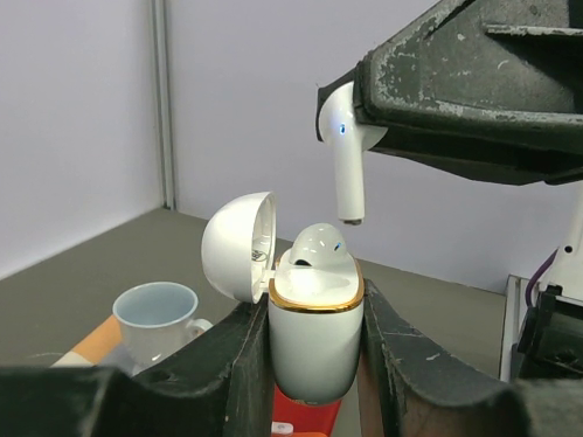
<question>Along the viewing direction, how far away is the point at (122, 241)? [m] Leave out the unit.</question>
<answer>0.841</answer>
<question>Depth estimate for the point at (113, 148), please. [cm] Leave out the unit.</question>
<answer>88.5</answer>
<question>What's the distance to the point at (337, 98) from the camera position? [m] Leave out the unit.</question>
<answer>0.099</answer>
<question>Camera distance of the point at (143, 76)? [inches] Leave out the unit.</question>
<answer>36.1</answer>
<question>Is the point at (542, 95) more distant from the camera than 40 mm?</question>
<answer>yes</answer>
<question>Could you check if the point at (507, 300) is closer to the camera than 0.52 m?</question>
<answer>no</answer>
